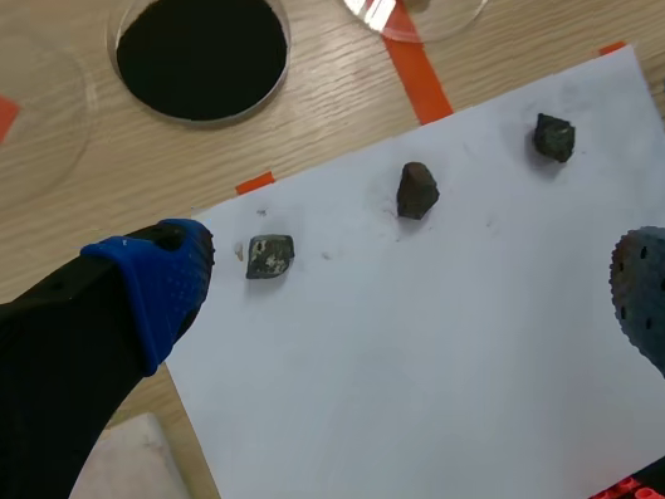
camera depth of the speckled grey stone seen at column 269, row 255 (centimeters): 22.2
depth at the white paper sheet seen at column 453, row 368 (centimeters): 24.7
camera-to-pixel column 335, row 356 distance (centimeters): 24.3
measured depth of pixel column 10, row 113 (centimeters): 23.9
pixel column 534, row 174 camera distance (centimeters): 26.1
